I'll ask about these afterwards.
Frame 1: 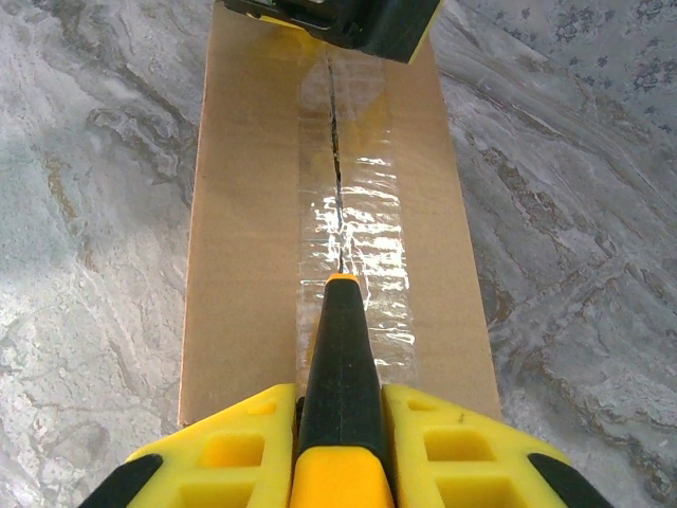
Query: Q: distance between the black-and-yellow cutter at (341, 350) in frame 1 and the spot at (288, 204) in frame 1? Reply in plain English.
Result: Roughly 11.9 centimetres.
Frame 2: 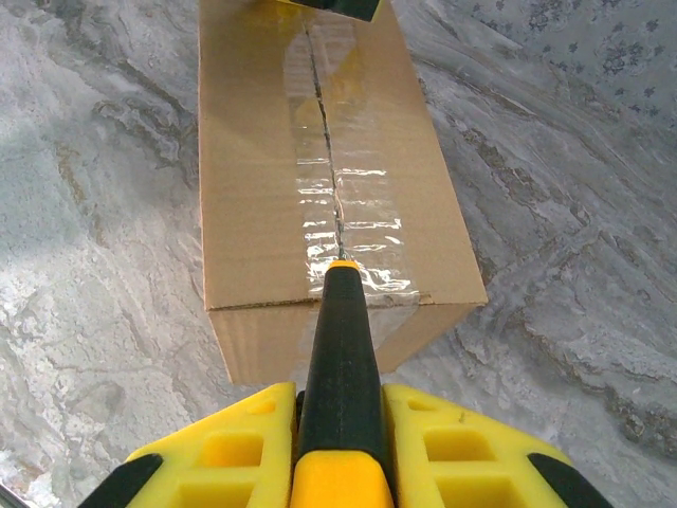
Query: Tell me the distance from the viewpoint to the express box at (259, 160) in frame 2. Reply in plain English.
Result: I'd say 19.9 centimetres.
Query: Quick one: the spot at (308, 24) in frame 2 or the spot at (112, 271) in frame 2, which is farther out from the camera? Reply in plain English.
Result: The spot at (112, 271) in frame 2 is further away.
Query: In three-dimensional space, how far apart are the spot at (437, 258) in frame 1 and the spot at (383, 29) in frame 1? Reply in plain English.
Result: Estimated: 10.1 centimetres.
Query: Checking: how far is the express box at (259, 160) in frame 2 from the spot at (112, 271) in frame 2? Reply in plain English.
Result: ~22.0 centimetres
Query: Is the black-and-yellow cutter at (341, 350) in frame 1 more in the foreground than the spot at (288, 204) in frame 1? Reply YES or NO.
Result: YES
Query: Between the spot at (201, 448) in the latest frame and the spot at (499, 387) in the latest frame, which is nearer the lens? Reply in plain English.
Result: Looks like the spot at (201, 448) in the latest frame.
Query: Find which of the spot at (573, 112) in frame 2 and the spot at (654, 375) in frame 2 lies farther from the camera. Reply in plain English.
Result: The spot at (573, 112) in frame 2 is deeper.
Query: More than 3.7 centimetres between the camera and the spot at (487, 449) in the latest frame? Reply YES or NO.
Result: YES
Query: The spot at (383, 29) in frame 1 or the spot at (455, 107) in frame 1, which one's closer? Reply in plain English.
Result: The closer one is the spot at (383, 29) in frame 1.
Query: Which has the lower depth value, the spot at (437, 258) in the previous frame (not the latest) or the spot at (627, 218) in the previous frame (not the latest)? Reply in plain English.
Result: Closer: the spot at (437, 258) in the previous frame (not the latest)
